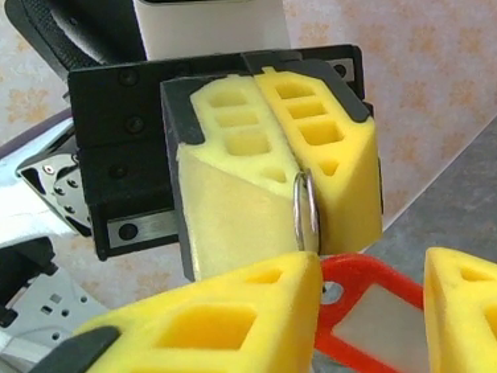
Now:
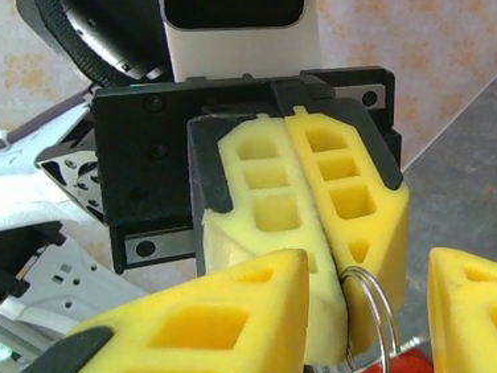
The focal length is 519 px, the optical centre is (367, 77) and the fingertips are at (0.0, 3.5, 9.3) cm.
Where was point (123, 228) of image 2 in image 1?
[104, 209]
